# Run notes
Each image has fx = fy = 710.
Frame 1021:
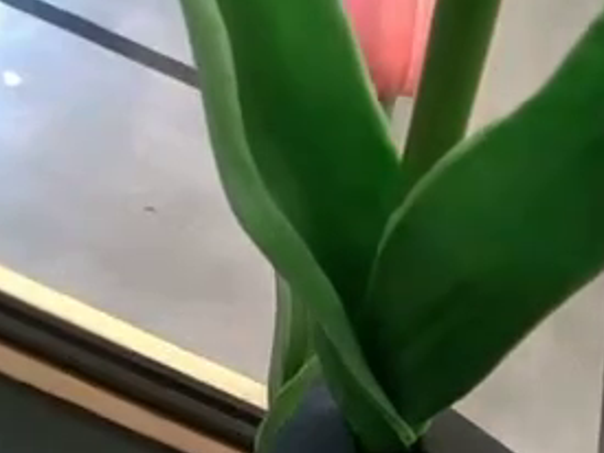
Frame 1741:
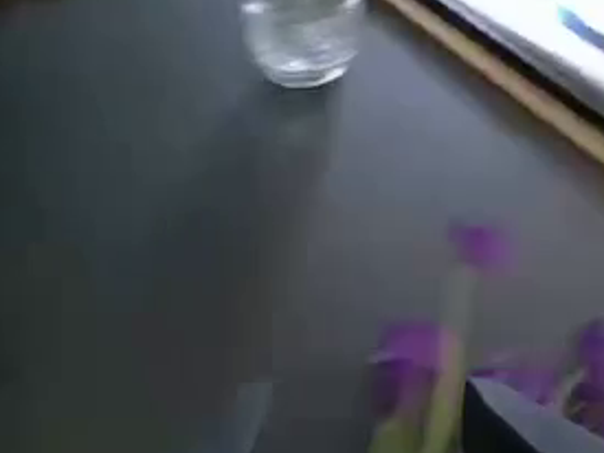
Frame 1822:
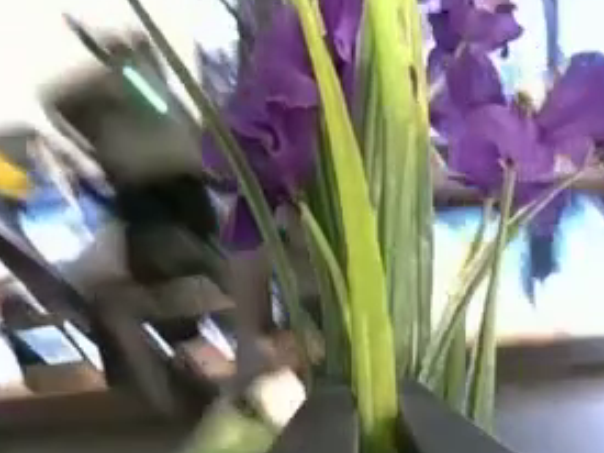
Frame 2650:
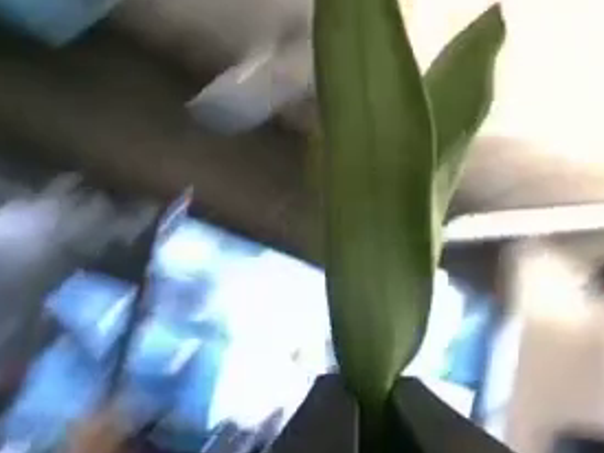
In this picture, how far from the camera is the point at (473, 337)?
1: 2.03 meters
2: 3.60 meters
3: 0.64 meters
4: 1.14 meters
2
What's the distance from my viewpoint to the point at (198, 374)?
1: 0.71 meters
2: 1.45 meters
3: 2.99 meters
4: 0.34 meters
3
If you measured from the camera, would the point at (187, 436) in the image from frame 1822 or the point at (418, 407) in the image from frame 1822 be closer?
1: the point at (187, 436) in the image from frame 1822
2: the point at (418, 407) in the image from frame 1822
2
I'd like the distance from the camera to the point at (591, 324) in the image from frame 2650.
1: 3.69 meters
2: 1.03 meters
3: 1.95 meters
1
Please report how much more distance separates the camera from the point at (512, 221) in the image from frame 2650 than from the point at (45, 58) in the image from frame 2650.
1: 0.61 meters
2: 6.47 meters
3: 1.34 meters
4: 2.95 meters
1
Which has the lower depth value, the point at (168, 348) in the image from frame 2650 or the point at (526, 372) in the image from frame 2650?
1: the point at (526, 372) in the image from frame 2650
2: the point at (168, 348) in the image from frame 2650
2
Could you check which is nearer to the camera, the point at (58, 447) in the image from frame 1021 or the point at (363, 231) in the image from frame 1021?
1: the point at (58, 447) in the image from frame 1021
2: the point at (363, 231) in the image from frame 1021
2
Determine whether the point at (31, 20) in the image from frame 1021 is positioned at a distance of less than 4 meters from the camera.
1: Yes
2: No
1
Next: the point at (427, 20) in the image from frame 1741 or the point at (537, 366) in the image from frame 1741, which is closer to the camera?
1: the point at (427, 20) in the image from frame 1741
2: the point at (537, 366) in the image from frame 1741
2
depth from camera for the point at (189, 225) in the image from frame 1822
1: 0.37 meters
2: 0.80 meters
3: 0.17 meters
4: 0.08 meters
1
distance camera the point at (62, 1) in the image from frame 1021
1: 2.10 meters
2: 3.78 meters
1
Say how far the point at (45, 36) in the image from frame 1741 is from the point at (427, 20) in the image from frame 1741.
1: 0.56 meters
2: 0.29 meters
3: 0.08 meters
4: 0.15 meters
2
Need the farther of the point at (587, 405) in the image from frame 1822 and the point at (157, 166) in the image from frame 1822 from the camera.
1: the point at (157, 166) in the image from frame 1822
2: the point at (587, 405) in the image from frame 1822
2
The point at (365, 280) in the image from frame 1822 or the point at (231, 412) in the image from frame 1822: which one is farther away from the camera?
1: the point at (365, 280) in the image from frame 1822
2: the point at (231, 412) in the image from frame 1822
2
